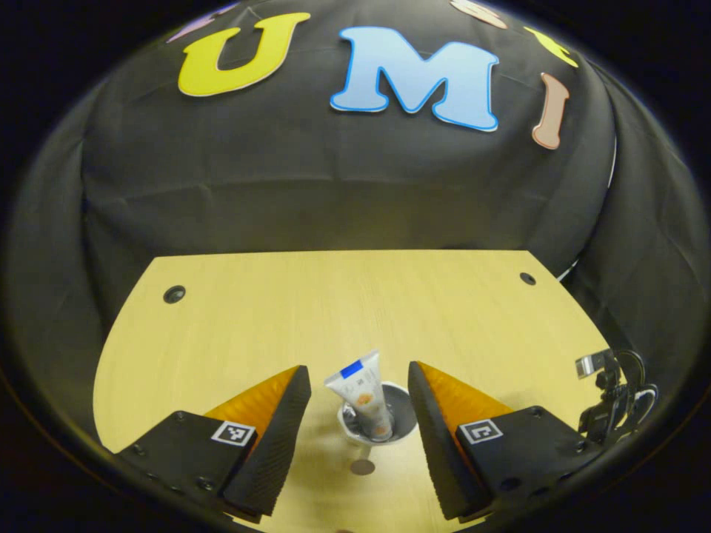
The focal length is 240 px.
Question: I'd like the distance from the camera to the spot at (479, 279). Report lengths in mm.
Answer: The camera is 532 millimeters from the spot at (479, 279).

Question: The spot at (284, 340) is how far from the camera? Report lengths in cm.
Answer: Approximately 35.3 centimeters.

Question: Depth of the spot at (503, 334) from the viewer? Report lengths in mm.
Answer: 390 millimeters.

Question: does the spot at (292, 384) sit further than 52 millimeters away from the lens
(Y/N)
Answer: Y

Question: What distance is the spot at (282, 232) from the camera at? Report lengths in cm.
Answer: The camera is 51.0 centimeters from the spot at (282, 232).

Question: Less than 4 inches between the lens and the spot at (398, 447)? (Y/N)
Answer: N

